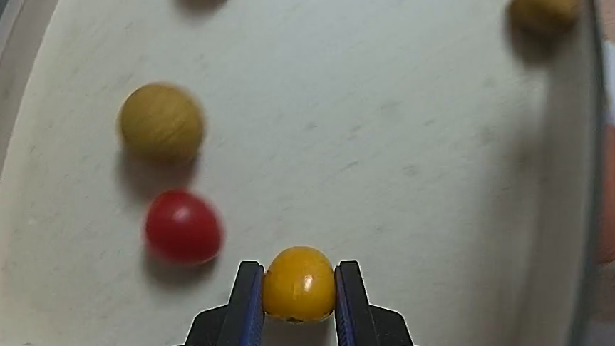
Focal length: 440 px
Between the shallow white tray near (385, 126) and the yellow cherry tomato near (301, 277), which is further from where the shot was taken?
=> shallow white tray
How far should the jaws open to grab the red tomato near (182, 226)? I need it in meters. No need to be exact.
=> 0.02
